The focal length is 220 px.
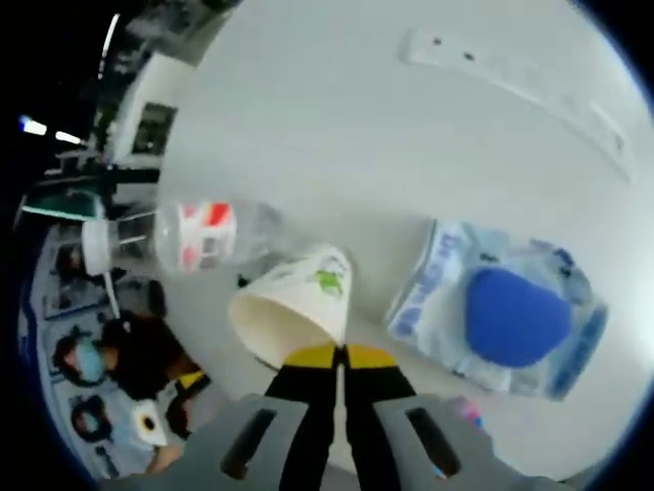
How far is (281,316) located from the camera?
12.3 centimetres

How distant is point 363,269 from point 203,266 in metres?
0.122

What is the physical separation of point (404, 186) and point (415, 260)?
0.056 metres

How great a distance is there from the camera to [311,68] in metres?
0.168

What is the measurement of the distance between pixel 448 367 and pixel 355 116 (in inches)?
8.78

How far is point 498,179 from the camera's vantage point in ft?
0.399

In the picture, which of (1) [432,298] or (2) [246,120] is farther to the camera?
(2) [246,120]

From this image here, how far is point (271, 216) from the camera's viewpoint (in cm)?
20.5

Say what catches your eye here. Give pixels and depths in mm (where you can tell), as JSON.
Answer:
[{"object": "cup", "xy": [296, 299], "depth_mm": 101}, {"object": "bottle", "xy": [194, 235], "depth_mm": 121}, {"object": "white power strip", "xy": [511, 77]}]

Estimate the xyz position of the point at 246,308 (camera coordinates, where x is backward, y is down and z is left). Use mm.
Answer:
(-117, 35, 53)

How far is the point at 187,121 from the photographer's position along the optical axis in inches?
10.63

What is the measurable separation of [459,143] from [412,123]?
0.131 feet

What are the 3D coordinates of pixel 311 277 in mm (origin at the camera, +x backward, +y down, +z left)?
(-121, 16, 15)

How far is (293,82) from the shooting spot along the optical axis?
0.586ft

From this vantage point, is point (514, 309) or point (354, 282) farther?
point (354, 282)

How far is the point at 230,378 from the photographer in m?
0.292

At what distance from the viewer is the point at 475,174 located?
12.9 centimetres

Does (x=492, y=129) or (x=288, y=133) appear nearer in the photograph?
(x=492, y=129)
